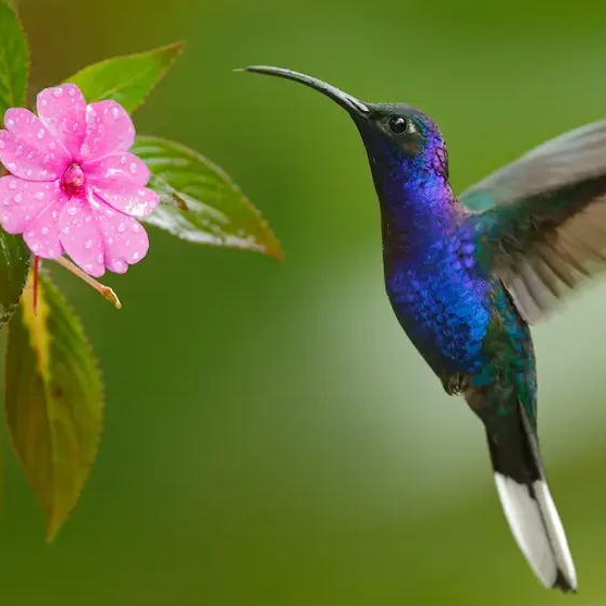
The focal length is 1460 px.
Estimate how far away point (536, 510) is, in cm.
36.3
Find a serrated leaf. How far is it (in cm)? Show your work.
Position in the image: (51, 399)
Endpoints: (42, 275), (56, 534)
Size in pixels = sqrt((56 - 42)**2 + (534 - 275)**2) = 259 px
True size ~ 6.2 cm
Depth = focal length * true size / size in pixels = 1460 * 6.2 / 259 = 34.9 cm
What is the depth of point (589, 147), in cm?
38.3
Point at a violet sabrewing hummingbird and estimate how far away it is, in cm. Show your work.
Position in the image: (530, 258)
Endpoints: (460, 393), (595, 123)
Size in pixels = sqrt((595 - 460)**2 + (393 - 123)**2) = 302 px
True size ~ 6.9 cm
Depth = focal length * true size / size in pixels = 1460 * 6.9 / 302 = 33.4 cm
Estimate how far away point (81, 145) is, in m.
0.292
